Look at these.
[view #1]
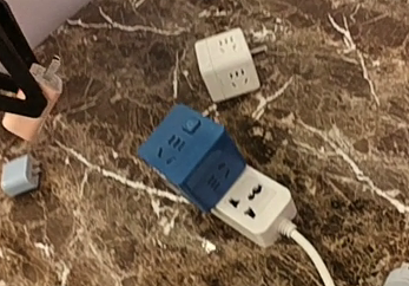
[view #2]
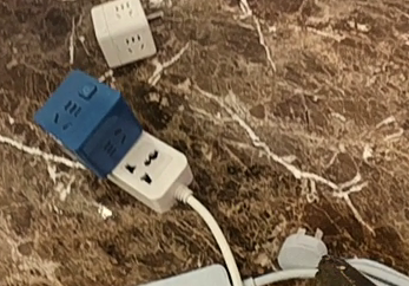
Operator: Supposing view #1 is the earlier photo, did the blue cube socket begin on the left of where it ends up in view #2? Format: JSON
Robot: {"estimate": "no"}
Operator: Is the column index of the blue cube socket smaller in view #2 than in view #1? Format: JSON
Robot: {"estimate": "yes"}
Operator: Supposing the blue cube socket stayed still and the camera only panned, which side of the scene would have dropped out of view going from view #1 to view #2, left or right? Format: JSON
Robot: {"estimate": "left"}
